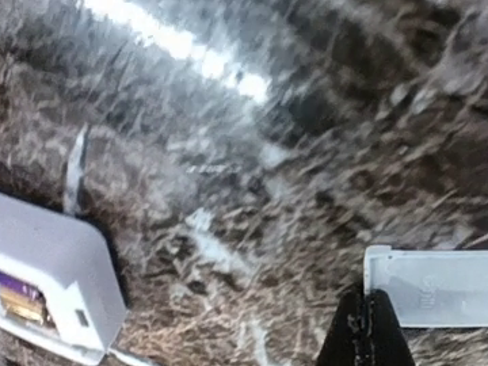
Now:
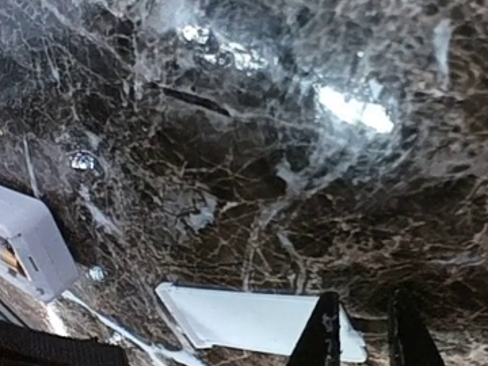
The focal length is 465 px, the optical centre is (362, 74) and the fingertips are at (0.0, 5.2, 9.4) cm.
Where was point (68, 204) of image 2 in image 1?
[147, 230]
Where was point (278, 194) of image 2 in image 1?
out of view
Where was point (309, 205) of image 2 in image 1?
out of view
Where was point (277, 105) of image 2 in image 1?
out of view
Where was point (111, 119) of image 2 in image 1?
[337, 132]
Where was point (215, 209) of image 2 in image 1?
[462, 242]
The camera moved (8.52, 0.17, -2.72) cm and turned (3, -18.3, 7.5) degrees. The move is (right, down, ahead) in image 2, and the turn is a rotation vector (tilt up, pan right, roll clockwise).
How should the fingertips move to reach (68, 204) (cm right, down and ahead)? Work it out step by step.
In image 1: (147, 230)
Lens distortion: too large to triangulate
Estimated depth ≈ 12.9 cm
Right of the camera ≈ -9.8 cm
Down from the camera ≈ 4.3 cm
From the fingertips = (right, down, depth) − fingertips = (-9.8, 4.3, 12.9) − (0.0, 5.2, 9.4) = (-9.8, -0.9, 3.5) cm
Between the fingers? no
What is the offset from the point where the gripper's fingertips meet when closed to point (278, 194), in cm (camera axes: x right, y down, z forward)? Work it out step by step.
In image 1: out of view, so can't triangulate
Estimated depth ≈ 9.3 cm
Right of the camera = (x − centre x) × depth ÷ focal length = (278 − 362) × 9.3 ÷ 465 = -1.7 cm
Down from the camera = (y − centre y) × depth ÷ focal length = (194 − 74) × 9.3 ÷ 465 = 2.4 cm
From the fingertips = (right, down, depth) − fingertips = (-1.7, 2.4, 9.3) − (0.0, 5.2, 9.4) = (-1.7, -2.8, -0.1) cm
Between the fingers? no
